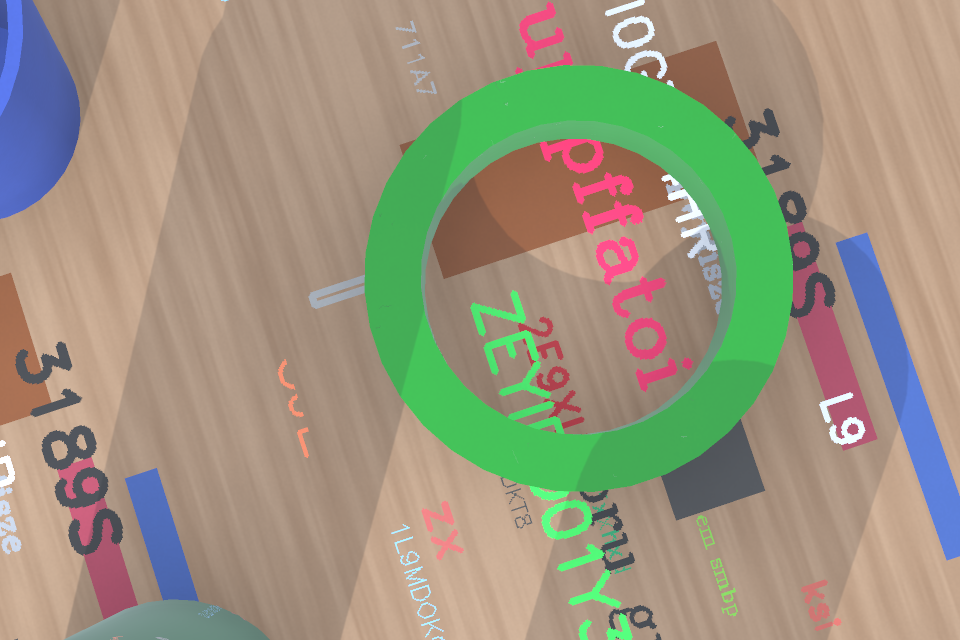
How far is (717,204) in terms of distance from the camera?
1.251 feet

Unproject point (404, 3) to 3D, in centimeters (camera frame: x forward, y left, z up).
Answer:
(40.9, 2.0, 8.2)

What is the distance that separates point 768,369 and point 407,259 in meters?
0.09

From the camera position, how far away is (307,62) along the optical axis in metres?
0.41

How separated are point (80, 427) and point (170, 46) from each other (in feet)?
0.33

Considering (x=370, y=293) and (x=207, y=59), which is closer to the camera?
(x=370, y=293)

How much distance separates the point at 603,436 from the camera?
37.7 centimetres

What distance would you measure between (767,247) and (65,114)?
0.566ft

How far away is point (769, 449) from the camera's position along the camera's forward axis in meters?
0.40

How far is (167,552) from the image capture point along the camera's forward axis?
0.40 meters

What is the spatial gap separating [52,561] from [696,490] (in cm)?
16.4

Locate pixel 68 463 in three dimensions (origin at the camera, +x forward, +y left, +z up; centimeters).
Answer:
(40.1, 10.5, -3.6)

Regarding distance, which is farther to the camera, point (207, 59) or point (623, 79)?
point (207, 59)

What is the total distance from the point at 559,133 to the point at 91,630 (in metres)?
0.17

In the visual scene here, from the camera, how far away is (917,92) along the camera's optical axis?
0.41 meters

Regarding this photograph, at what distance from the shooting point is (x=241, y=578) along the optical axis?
399 millimetres

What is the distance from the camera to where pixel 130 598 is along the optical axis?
1.309 ft

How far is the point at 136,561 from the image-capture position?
40.0 centimetres

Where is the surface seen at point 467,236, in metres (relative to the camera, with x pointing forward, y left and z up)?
(0.405, 0.003, 0.021)

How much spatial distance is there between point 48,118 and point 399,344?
9.7cm
